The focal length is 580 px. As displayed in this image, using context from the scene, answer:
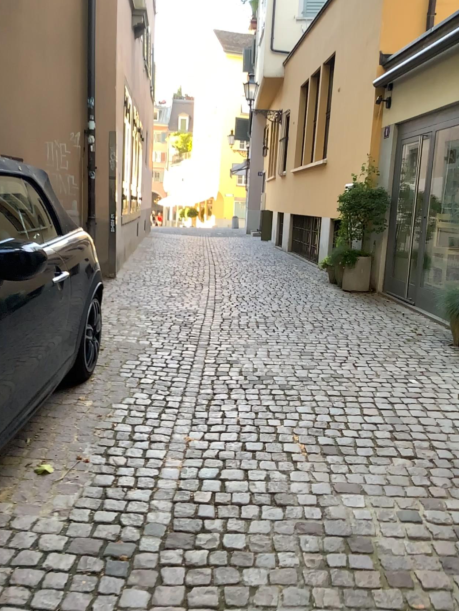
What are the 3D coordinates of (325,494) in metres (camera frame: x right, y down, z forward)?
(0.42, 0.83, 2.58)

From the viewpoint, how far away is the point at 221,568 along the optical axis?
6.77 feet

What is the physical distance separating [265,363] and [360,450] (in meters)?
1.62

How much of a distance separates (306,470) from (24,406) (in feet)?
4.36

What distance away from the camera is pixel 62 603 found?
73.9 inches

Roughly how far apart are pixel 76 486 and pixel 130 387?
4.43 feet

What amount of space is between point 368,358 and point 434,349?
681 millimetres

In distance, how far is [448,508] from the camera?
2.47m

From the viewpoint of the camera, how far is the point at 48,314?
273 centimetres

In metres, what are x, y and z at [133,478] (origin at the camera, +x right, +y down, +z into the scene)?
(-0.44, 0.79, 2.69)

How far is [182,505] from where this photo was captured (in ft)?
8.13

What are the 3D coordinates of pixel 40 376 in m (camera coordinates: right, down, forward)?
(-0.88, 0.33, 2.73)

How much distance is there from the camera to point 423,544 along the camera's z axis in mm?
2227

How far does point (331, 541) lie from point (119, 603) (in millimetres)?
811

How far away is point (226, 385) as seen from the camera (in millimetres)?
4047

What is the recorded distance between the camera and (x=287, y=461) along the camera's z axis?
2.90m

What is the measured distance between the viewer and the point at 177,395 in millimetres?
3804

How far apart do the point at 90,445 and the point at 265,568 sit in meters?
1.26
